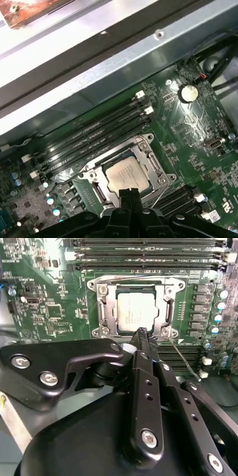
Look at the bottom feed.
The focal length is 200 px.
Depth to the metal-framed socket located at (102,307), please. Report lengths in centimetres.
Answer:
21.5 centimetres
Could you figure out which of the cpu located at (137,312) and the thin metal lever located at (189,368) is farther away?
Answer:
the thin metal lever
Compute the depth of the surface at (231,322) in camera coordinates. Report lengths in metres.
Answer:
0.221 metres
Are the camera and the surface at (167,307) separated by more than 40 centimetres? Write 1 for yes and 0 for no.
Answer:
0
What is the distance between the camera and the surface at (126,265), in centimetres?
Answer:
19.4 centimetres
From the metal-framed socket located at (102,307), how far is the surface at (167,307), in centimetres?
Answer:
7.1 centimetres
